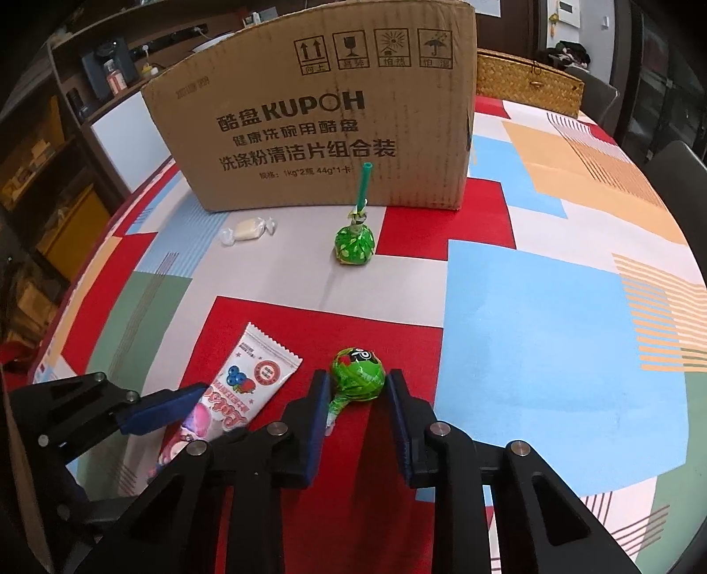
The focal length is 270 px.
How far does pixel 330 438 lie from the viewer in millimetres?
121

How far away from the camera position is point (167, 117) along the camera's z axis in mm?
131

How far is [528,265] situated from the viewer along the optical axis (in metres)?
0.156

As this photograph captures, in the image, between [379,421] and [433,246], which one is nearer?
[379,421]

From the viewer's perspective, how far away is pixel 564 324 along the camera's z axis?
0.429 ft

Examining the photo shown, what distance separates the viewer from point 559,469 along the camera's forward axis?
3.56 inches

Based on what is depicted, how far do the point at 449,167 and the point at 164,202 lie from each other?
0.348m

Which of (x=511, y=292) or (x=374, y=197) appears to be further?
(x=374, y=197)

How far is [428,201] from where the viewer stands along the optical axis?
0.598 ft

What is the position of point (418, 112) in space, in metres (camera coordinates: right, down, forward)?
(0.034, -0.108, 0.123)

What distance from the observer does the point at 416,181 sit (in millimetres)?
169

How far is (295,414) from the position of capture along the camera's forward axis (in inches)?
3.49

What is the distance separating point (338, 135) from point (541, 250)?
0.159 meters

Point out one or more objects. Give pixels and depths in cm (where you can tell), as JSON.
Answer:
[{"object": "patchwork cloth", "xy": [530, 317], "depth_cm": 13.7}, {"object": "green lollipop", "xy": [358, 375], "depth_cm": 11.2}, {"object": "large KUPOH cardboard box", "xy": [323, 119], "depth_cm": 13.7}, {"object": "white wrapped candy", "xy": [247, 229], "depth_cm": 19.5}, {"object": "woven basket", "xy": [526, 83]}]

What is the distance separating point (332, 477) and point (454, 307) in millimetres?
111

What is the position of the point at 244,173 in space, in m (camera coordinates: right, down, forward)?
(-0.089, -0.103, 0.183)

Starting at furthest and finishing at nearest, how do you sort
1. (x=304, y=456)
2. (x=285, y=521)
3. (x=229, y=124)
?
1. (x=229, y=124)
2. (x=285, y=521)
3. (x=304, y=456)

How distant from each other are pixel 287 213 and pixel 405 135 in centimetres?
11.5
